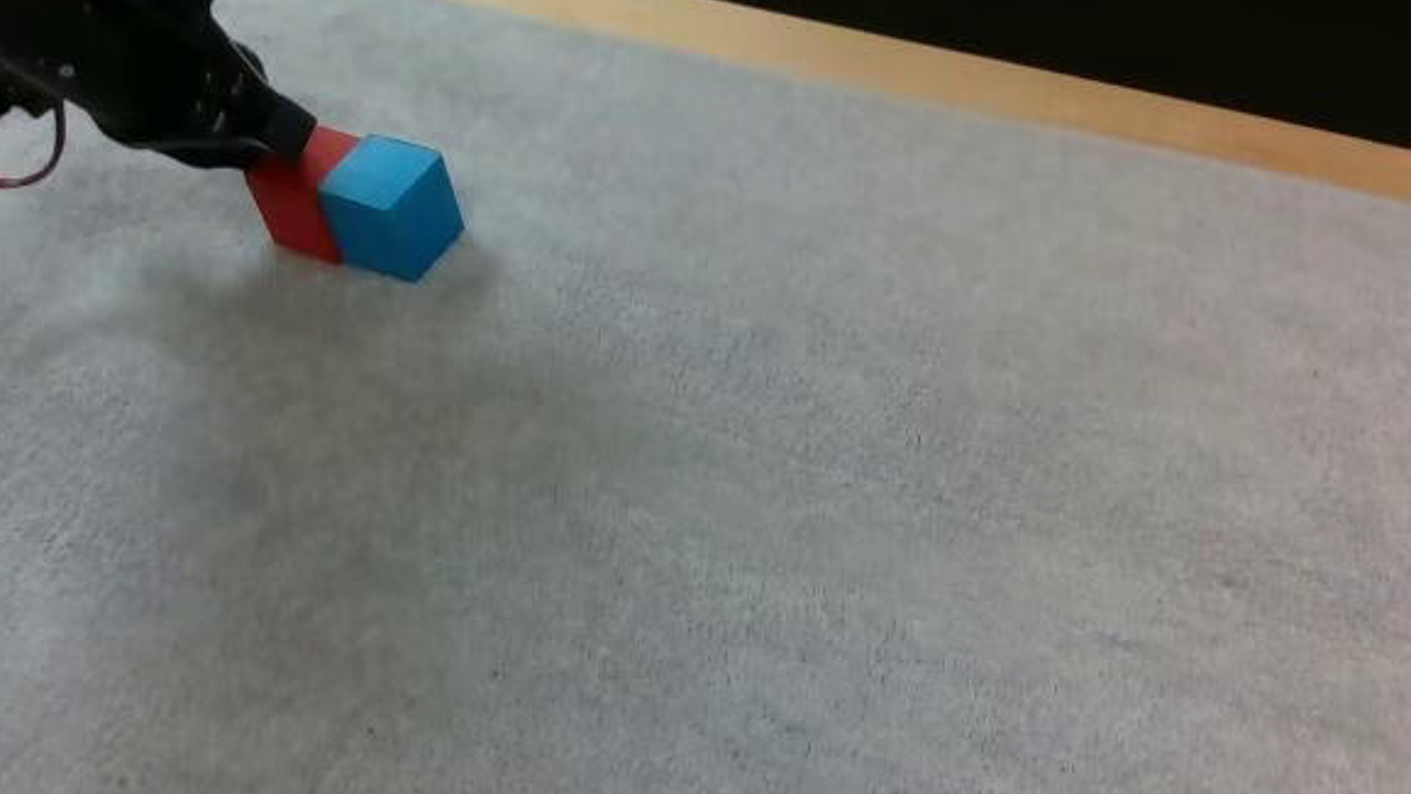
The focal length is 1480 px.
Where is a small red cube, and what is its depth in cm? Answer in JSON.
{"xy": [284, 191], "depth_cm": 62.4}
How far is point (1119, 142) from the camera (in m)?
0.613
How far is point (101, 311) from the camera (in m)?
0.654
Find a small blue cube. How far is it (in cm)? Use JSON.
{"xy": [389, 203], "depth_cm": 60.1}
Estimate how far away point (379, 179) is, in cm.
61.2
